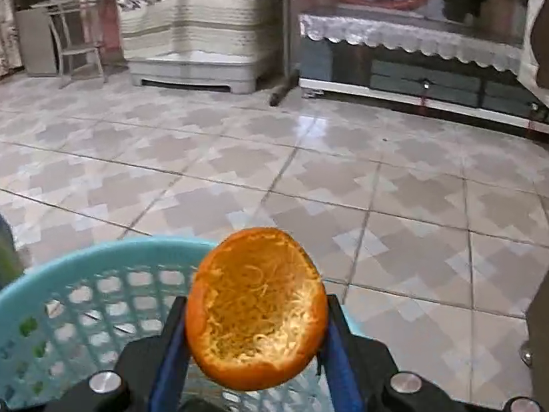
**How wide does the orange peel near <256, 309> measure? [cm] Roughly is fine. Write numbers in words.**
Four centimetres.

